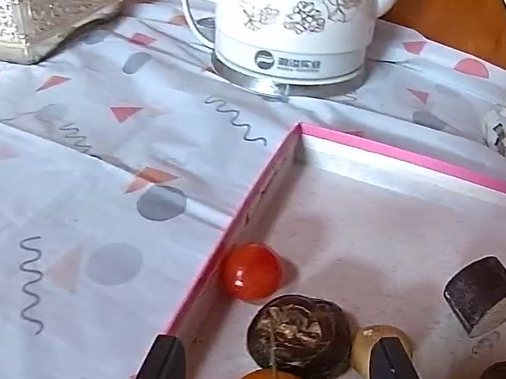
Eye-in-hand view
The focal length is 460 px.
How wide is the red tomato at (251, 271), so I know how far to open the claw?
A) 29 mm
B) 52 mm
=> A
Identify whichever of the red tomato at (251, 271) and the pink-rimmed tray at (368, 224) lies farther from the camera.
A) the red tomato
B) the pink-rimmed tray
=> B
